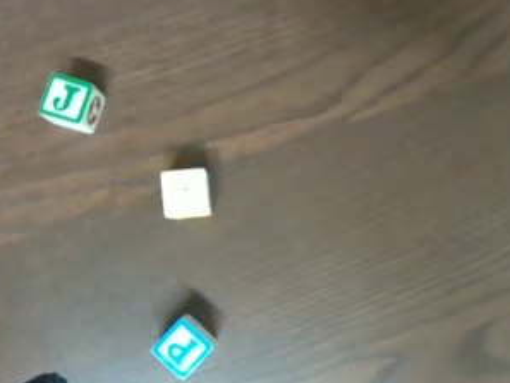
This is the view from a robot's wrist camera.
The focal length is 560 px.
How wide is the cube at (182, 347), for grasping purposes? I need it in mm. -> 34
What's the z-distance of the cube at (182, 347) from the camera? I need it in mm. -> 370
